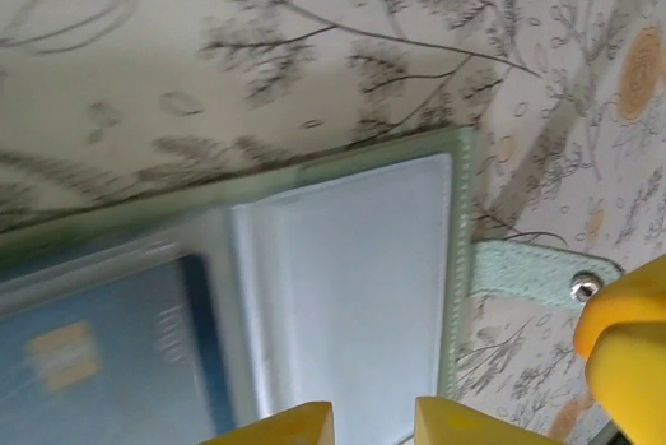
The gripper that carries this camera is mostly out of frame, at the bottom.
Operator: What lateral offset do the fingertips have to make up to be aligned with the blue card at (82, 369)? Give it in inches.
Robot: The left/right displacement of the blue card at (82, 369) relative to the tool tip is 2.0 in to the left.
Operator: Looking through the gripper camera, what's the vertical distance between the gripper's aim line and the blue card at (82, 369)? Give it in inches.
Robot: Seen from the wrist camera, the blue card at (82, 369) sits off the gripper axis vertically, at 0.6 in up.
